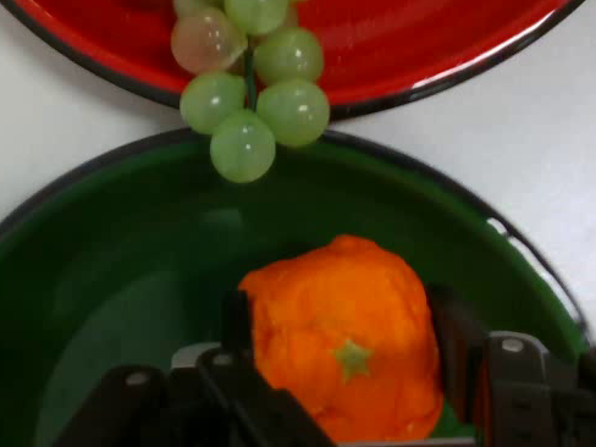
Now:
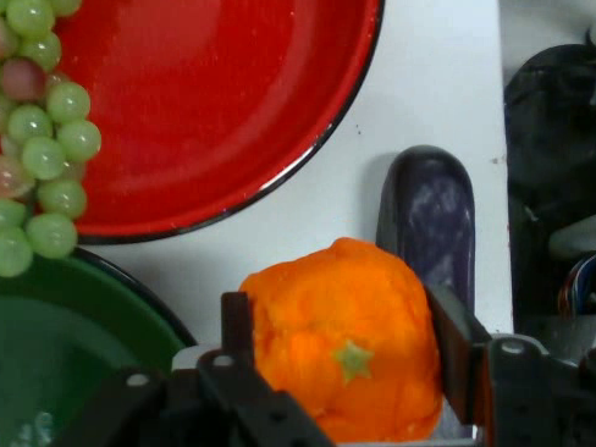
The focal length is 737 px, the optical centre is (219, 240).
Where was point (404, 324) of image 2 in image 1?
moved
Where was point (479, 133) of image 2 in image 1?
out of view
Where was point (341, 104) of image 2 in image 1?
out of view
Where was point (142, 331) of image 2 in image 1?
[429, 231]
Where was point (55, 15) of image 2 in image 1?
out of view
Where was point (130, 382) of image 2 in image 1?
on the gripper
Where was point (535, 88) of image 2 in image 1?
out of view
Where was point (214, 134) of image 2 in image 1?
out of view
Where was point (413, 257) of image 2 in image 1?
out of view
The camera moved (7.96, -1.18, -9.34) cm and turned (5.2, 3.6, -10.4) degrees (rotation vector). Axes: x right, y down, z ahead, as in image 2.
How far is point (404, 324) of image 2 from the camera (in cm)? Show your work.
Same point in image 1: it moved, so can't triangulate
Estimated depth ~ 18.1 cm
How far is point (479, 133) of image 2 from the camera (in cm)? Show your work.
Same point in image 1: out of view, so can't triangulate
Estimated depth ~ 34.5 cm
